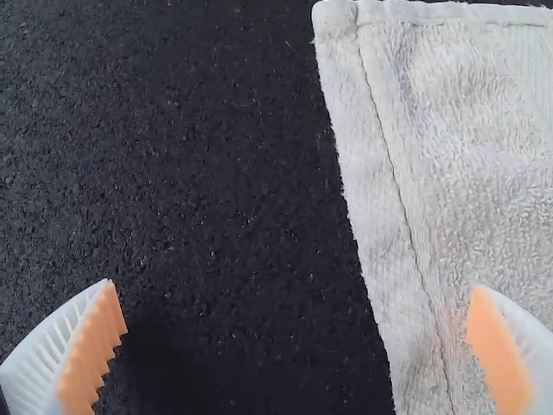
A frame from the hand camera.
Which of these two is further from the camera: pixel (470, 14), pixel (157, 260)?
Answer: Pixel (470, 14)
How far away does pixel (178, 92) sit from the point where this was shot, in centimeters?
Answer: 13.1 cm
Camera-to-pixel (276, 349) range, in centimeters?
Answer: 11.0 cm
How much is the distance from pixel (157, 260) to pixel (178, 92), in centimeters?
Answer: 4.9 cm
